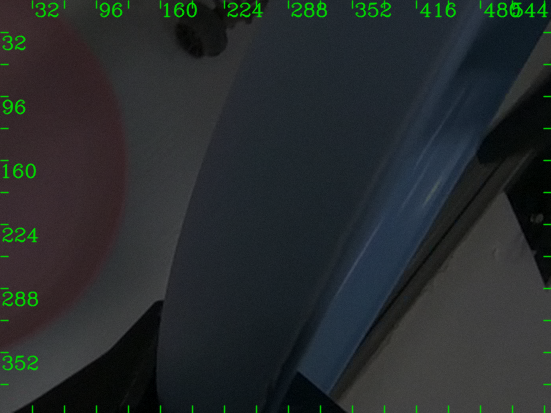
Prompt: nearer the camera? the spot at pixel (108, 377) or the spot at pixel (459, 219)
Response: That's the spot at pixel (108, 377).

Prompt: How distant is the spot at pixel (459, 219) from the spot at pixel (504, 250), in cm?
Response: That's roughly 6.8 centimetres.

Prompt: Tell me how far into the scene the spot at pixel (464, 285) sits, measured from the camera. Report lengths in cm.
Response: Close to 56.7 centimetres.

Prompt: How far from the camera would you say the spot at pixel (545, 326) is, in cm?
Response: Looks like 64.8 centimetres.

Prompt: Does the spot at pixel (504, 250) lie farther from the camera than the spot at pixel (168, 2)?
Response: Yes.

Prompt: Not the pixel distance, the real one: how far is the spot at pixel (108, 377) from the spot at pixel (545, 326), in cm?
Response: roughly 63.8 centimetres

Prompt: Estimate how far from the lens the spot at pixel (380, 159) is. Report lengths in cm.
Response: About 6.6 centimetres from the camera.

